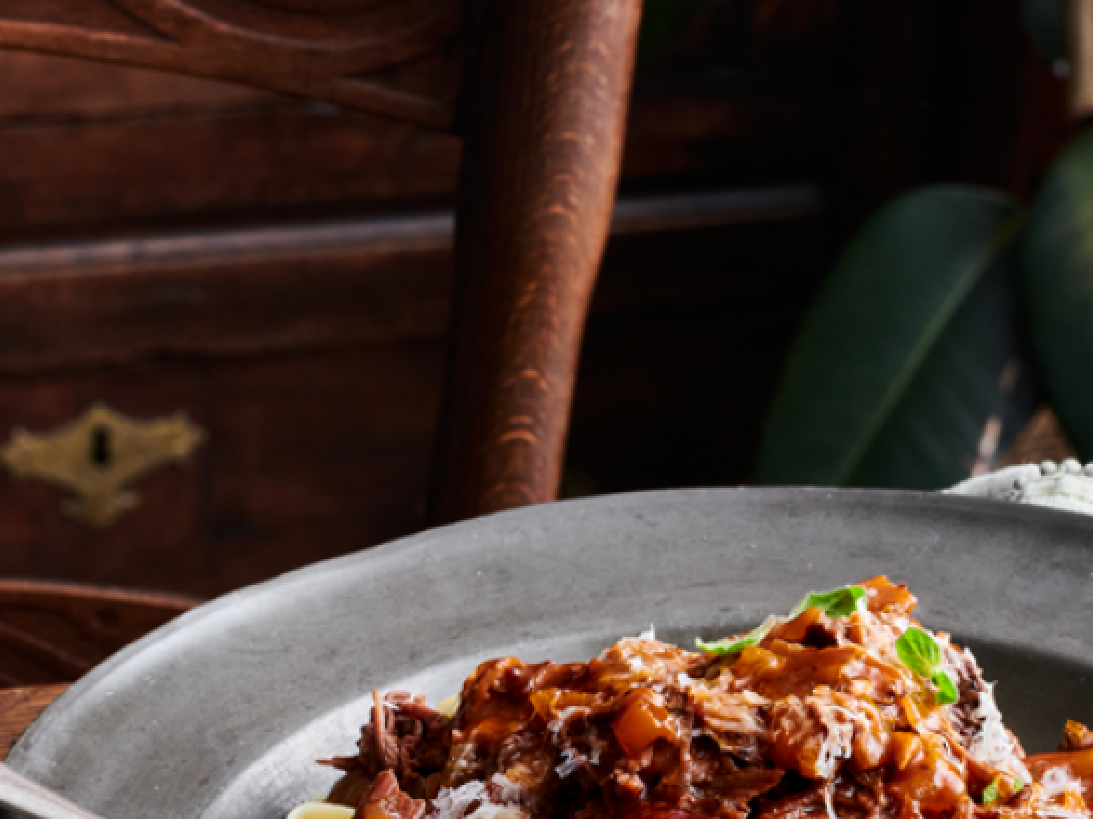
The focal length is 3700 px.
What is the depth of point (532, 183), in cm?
100.3
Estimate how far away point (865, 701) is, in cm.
80.6
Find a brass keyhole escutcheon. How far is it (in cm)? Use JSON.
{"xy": [100, 459], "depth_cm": 157.9}
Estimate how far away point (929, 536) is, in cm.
91.5
